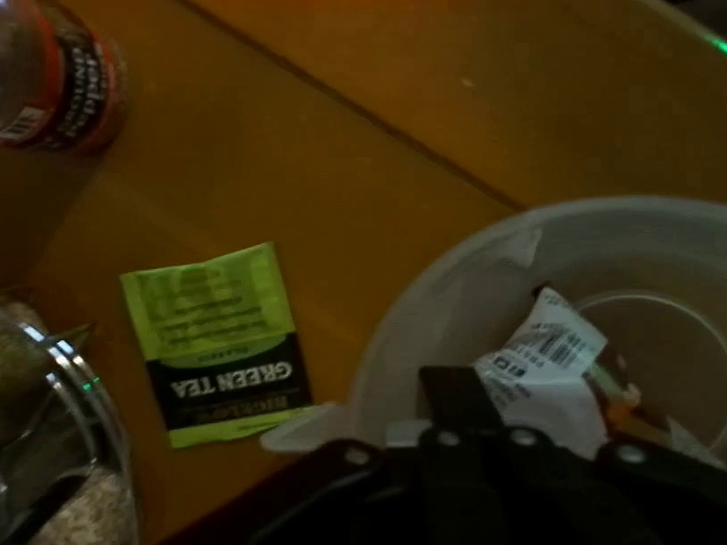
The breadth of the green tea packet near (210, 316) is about 6.5 cm.
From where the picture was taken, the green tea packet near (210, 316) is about 26.8 cm away.
